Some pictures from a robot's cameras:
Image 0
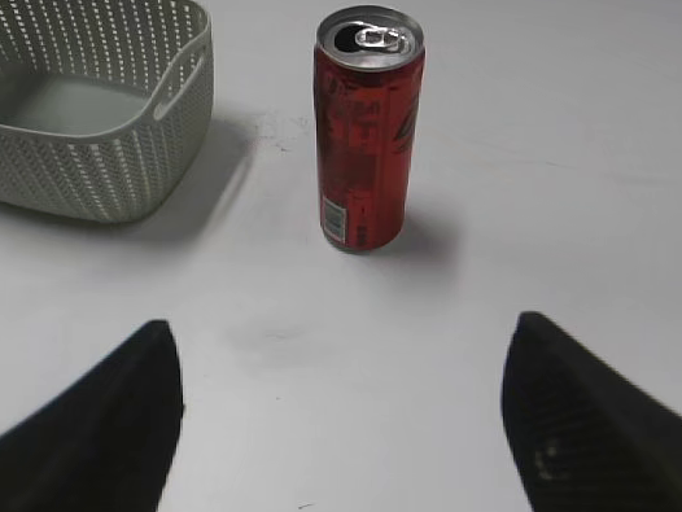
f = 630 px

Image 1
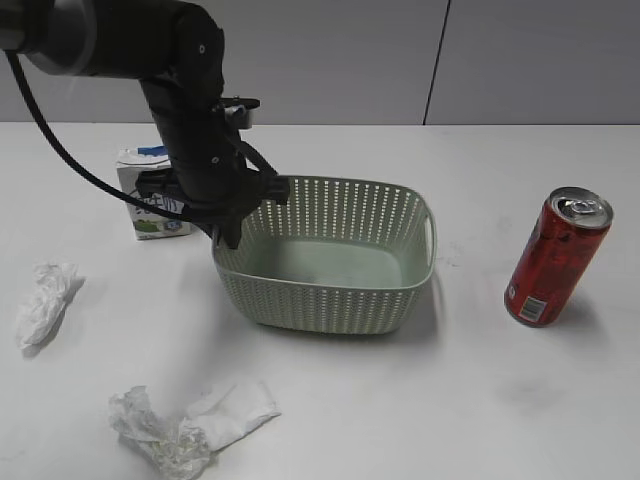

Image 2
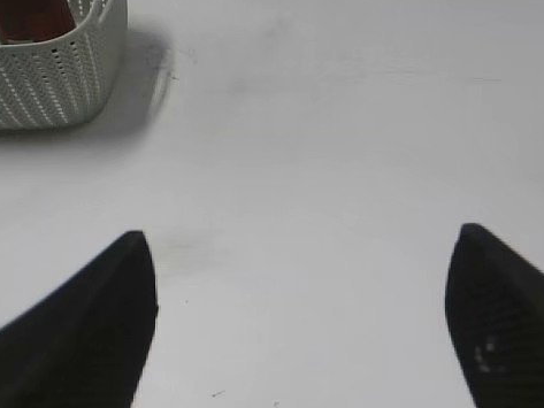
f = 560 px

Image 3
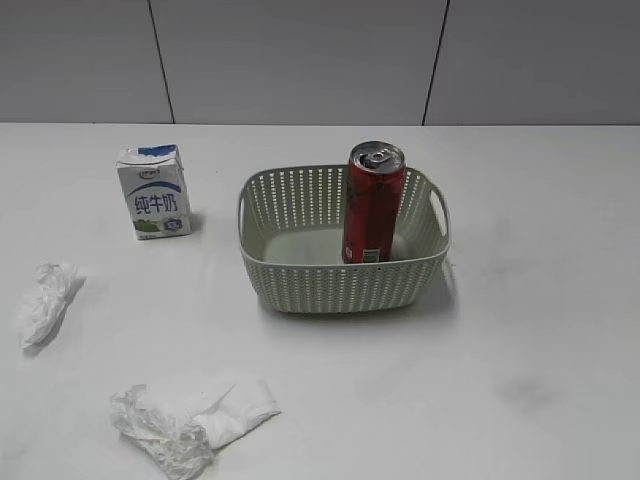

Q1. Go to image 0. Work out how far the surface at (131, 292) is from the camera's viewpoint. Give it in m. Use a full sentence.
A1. The camera's distance to the surface at (131, 292) comes out to 0.378 m.

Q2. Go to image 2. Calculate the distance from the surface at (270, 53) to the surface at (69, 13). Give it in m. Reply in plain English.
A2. Straight-line distance, the surface at (270, 53) to the surface at (69, 13): 0.153 m.

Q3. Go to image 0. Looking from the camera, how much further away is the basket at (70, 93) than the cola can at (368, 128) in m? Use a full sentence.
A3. The extra depth of the basket at (70, 93) over the cola can at (368, 128) is 0.174 m.

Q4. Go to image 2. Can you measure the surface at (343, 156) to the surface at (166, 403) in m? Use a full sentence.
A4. Measured in 3D, the distance from the surface at (343, 156) to the surface at (166, 403) is 0.193 m.

